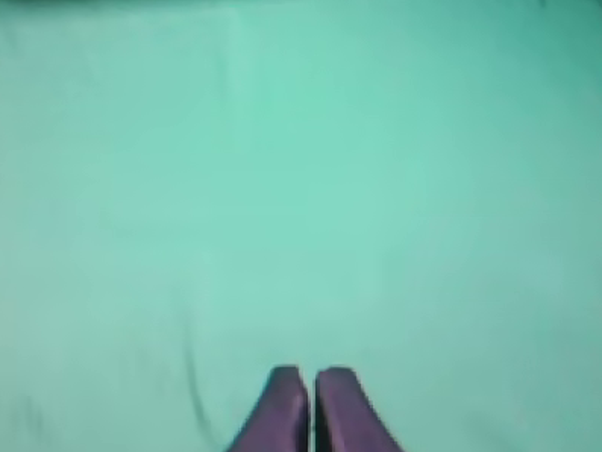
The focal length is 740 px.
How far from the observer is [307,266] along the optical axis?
0.47 metres

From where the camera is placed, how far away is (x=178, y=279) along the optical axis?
0.47 m

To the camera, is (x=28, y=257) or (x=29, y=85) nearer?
(x=28, y=257)

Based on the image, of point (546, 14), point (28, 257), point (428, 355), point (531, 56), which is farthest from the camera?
point (546, 14)

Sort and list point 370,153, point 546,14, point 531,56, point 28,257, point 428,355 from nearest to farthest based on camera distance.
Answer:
point 428,355 < point 28,257 < point 370,153 < point 531,56 < point 546,14

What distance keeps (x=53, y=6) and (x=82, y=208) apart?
0.30m

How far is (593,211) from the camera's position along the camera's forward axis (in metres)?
0.48

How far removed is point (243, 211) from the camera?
0.52 meters

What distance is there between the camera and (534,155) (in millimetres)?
534

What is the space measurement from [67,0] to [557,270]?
542mm

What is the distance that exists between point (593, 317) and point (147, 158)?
344 millimetres

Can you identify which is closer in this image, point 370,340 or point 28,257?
point 370,340

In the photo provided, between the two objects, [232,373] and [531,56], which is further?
[531,56]

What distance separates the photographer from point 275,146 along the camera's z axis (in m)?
0.58

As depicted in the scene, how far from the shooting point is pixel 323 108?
611 millimetres

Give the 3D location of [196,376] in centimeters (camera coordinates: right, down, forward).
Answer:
(-5.7, 8.2, 41.0)

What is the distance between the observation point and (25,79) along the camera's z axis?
702 millimetres

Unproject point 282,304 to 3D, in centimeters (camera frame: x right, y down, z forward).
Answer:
(-1.1, 4.7, 44.6)

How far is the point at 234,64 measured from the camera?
682 mm

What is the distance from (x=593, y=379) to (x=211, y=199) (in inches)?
10.96

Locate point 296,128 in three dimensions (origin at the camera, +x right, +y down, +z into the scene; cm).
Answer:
(-0.4, -7.9, 59.4)

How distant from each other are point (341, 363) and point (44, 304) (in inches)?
7.57

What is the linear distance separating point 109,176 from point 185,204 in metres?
0.07
